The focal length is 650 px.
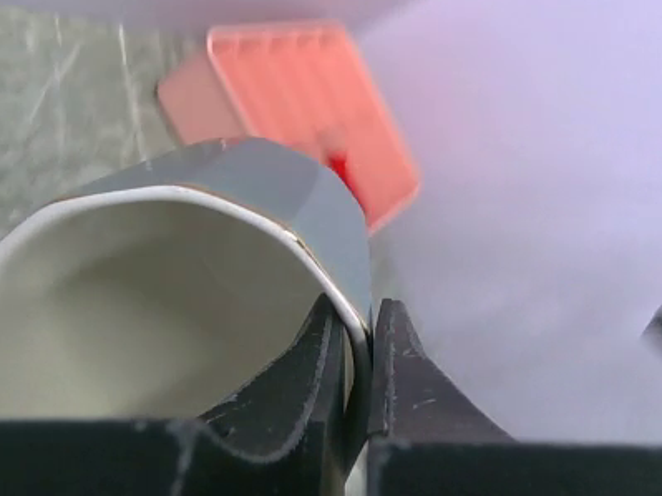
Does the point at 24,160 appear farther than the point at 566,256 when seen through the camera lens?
No

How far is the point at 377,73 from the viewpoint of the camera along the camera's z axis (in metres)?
0.89

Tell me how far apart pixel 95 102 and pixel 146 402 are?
440 mm

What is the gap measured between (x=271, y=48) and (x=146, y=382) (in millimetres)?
570

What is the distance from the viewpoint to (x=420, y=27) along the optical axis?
84.5 cm

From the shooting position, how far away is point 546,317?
829 millimetres

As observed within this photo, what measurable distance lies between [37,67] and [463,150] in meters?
0.51

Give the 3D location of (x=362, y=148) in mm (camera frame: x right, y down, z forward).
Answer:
(40, -123, 802)

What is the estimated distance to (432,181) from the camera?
0.87 metres

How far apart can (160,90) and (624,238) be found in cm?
55.5

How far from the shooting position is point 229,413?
83 millimetres

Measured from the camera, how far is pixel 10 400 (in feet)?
0.49

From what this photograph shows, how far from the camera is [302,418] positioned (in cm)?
8.1

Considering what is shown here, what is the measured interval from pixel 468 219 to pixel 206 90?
0.41 m

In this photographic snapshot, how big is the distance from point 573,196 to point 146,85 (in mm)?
509

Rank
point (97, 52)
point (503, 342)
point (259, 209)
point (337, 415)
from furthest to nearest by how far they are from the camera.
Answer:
point (503, 342)
point (97, 52)
point (259, 209)
point (337, 415)

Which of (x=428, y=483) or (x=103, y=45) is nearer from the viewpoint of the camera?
(x=428, y=483)

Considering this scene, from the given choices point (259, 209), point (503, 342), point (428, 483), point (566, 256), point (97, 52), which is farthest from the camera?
point (503, 342)

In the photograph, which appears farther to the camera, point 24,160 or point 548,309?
point 548,309

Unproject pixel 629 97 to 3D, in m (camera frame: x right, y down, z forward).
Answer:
(0.355, -0.180, 0.736)

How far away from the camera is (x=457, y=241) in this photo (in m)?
0.87

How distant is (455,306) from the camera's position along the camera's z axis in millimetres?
887

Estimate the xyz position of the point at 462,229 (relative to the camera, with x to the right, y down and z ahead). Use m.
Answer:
(0.177, -0.025, 0.864)
